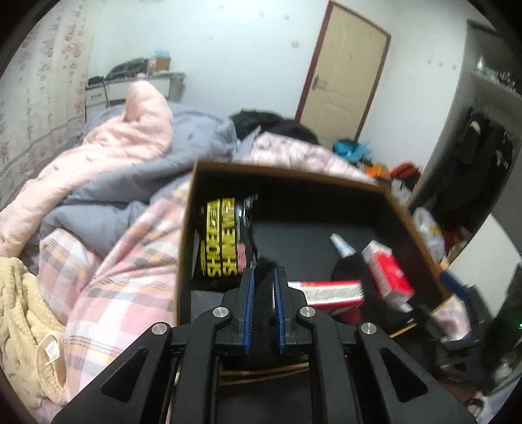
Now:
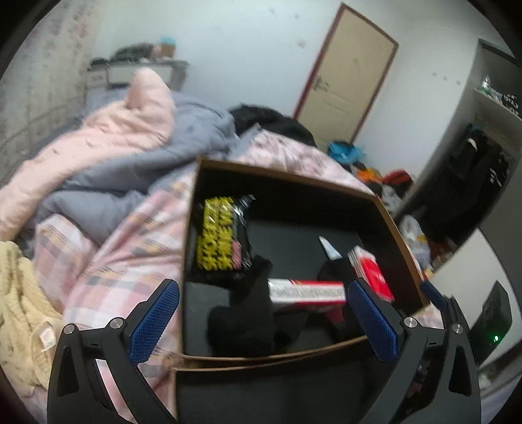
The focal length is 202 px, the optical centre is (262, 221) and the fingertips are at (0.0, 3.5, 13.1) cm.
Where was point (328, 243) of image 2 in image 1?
[339, 240]
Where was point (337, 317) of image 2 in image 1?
[354, 318]
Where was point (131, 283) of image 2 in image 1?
[132, 294]
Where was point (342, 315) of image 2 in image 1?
[359, 316]
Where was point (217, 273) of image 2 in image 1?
[222, 279]
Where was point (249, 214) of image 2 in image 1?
[254, 216]
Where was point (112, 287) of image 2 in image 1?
[112, 299]
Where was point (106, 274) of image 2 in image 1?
[107, 286]
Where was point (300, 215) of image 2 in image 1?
[308, 211]
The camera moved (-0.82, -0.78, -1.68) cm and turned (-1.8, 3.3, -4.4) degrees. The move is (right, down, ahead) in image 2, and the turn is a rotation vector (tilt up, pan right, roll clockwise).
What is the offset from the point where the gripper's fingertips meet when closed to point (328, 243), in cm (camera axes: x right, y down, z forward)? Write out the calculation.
Same point in image 1: (339, 240)
Lens distortion: small
Corrected for the turn = (339, 240) rotated by (1.8, -3.3, 4.4) degrees = (324, 239)
Disparity in x = 324 - 328 = -4 px, too small to triangulate
Depth ~ 36.9 cm
Right of the camera ~ 12.4 cm
Down from the camera ~ 4.2 cm
From the fingertips = (right, down, depth) - fingertips = (12.4, 4.2, 36.9) - (0.0, 3.5, 13.1) = (12.4, 0.7, 23.8) cm
Would the fingertips close on that exact spot? no
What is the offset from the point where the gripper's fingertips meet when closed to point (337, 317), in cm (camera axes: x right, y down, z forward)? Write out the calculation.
Same point in image 1: (354, 318)
Lens distortion: too large to triangulate
Depth ~ 26.0 cm
Right of the camera ~ 11.0 cm
Down from the camera ~ 14.2 cm
From the fingertips = (right, down, depth) - fingertips = (11.0, 14.2, 26.0) - (0.0, 3.5, 13.1) = (11.0, 10.7, 12.9) cm
Would the fingertips close on that exact spot? no
